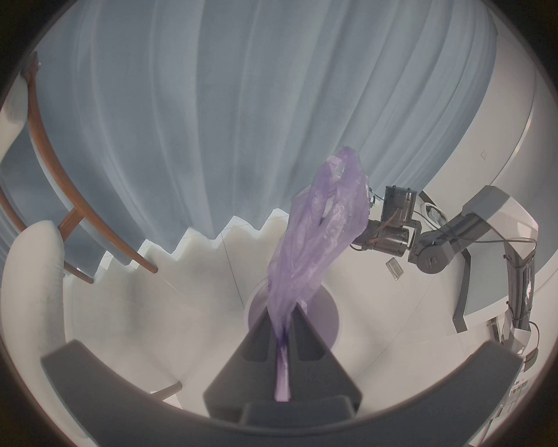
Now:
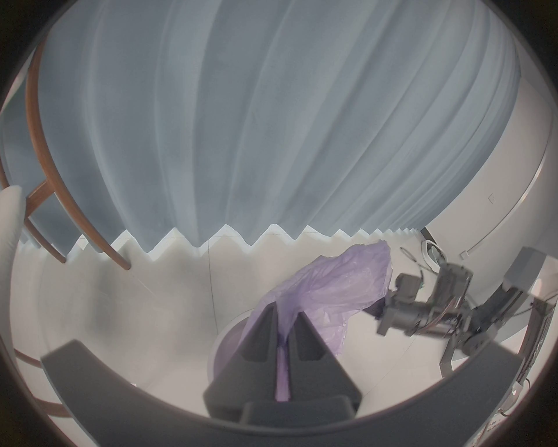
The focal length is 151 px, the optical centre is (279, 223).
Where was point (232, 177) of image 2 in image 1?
[233, 174]
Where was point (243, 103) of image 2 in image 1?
[232, 111]
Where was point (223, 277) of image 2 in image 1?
[240, 262]
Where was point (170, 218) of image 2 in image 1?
[184, 219]
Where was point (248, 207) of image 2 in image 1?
[251, 196]
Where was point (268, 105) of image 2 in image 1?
[254, 110]
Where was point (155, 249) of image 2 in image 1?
[177, 249]
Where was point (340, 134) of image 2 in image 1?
[319, 119]
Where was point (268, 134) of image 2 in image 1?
[258, 133]
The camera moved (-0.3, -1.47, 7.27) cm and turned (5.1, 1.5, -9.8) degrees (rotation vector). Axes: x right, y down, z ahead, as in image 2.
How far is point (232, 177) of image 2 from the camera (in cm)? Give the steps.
Same point in image 1: (233, 174)
Lens distortion: small
With the camera's turn undone = (233, 174) rotated by (-5.1, -1.5, 9.8) degrees = (238, 181)
Shift in x = 238 - 232 = 6 px, too small to triangulate
Depth by eye ~ 39.6 cm
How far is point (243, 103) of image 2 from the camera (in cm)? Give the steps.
Same point in image 1: (232, 111)
Lens distortion: too large to triangulate
Depth by eye ~ 26.3 cm
